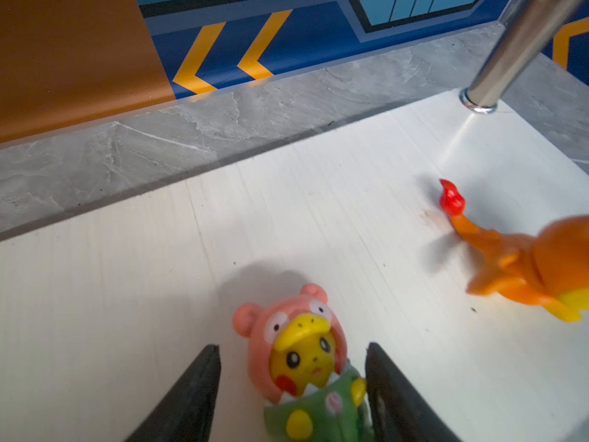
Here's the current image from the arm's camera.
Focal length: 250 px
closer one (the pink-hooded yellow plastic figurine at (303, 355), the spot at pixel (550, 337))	the pink-hooded yellow plastic figurine at (303, 355)
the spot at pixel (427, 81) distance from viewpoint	33 centimetres
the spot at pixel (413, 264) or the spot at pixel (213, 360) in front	the spot at pixel (213, 360)
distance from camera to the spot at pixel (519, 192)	17 centimetres
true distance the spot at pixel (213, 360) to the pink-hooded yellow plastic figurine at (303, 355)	3 centimetres
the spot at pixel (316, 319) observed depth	9 centimetres
